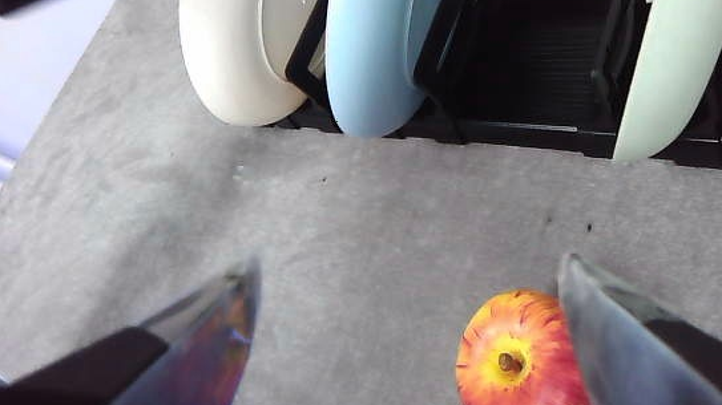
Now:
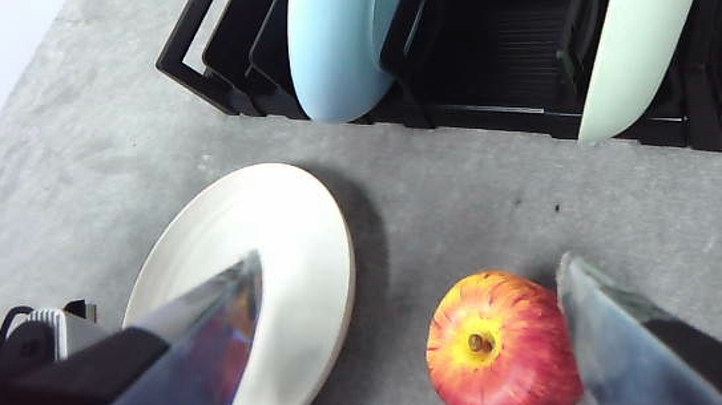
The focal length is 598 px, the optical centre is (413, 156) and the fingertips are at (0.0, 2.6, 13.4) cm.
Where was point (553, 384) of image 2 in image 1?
out of view
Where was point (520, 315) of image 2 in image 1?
[551, 336]
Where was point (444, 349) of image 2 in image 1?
[474, 368]
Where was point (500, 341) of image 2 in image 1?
[530, 361]
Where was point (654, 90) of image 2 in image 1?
[692, 111]
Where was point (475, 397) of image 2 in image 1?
out of view
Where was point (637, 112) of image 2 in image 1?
[674, 132]
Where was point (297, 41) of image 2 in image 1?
[334, 58]
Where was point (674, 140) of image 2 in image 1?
[710, 161]
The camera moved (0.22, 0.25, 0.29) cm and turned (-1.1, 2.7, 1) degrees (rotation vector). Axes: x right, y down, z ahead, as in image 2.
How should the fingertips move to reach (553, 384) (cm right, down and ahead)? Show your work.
In image 1: out of view, so can't triangulate
Estimated depth ≈ 24.8 cm
Right of the camera = (x − centre x) × depth ÷ focal length = (553 − 413) × 24.8 ÷ 598 = 5.8 cm
Down from the camera = (y − centre y) × depth ÷ focal length = (384 − 156) × 24.8 ÷ 598 = 9.5 cm
Offset = (right, down, depth) − fingertips = (5.8, 9.5, 24.8) − (0.0, 2.6, 13.4) = (5.8, 6.9, 11.4) cm
Would closing now pinch that exact spot? no
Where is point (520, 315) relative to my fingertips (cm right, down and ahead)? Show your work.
In image 1: (551, 336)
Lens distortion: small
With the camera's turn undone = (551, 336) rotated by (1.1, -2.7, -1) degrees = (524, 320)
Shift in y = 320 − 315 = 5 px, too small to triangulate
Estimated depth ≈ 25.6 cm
Right of the camera = (x − centre x) × depth ÷ focal length = (520 − 413) × 25.6 ÷ 598 = 4.6 cm
Down from the camera = (y − centre y) × depth ÷ focal length = (315 − 156) × 25.6 ÷ 598 = 6.8 cm
Offset = (right, down, depth) − fingertips = (4.6, 6.8, 25.6) − (0.0, 2.6, 13.4) = (4.6, 4.2, 12.2) cm
Would closing now pinch that exact spot? no
